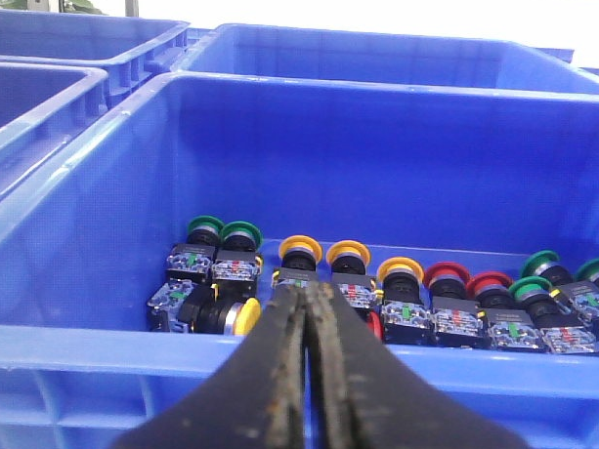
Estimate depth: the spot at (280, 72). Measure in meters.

0.691 meters

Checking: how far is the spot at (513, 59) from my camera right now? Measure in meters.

0.649 meters

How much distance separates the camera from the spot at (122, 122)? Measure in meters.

0.291 meters

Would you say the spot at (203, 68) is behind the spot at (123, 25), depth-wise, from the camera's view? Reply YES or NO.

NO

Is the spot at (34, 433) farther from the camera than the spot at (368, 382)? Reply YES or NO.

YES

